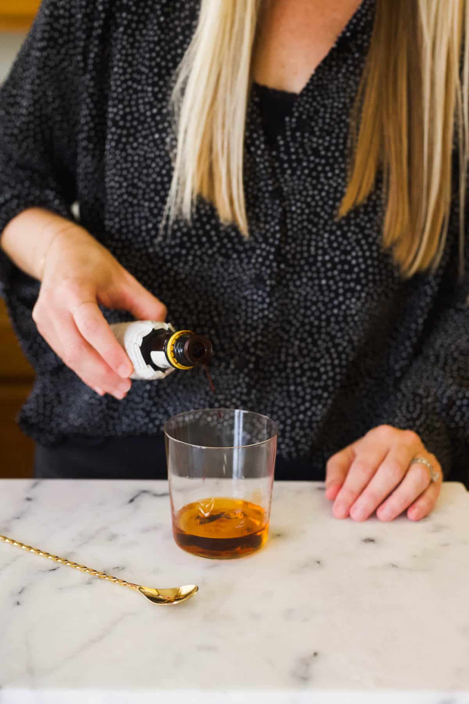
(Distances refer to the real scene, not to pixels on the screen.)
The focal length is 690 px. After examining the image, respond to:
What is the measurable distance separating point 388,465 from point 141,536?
0.95 feet

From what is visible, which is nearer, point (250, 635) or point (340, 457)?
point (250, 635)

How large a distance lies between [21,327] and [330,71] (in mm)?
571

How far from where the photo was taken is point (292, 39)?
994 mm

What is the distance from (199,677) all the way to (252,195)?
26.2 inches

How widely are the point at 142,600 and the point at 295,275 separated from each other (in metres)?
0.55

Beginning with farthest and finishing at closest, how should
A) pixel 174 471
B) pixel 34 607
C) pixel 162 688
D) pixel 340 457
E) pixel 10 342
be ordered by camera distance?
1. pixel 10 342
2. pixel 340 457
3. pixel 174 471
4. pixel 34 607
5. pixel 162 688

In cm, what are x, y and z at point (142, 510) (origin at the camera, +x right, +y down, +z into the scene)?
(-9, 16, 70)

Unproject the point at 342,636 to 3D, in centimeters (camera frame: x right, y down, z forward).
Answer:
(8, 20, 50)

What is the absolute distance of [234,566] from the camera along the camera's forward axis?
0.59 meters

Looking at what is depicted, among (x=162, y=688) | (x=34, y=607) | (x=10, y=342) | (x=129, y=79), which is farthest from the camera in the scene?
(x=10, y=342)

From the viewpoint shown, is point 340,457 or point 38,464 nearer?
point 340,457

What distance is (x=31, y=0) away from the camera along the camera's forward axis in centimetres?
180

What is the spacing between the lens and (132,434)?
99 centimetres

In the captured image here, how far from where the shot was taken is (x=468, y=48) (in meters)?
0.97

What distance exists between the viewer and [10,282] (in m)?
1.00

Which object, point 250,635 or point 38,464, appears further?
point 38,464

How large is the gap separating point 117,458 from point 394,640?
1.96 feet

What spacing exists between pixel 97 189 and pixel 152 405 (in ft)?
1.07

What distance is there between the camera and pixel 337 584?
57 centimetres

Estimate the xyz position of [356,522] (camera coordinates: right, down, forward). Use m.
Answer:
(0.12, 0.17, 0.69)

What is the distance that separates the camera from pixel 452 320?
3.41 ft

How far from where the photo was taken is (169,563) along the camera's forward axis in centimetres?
60
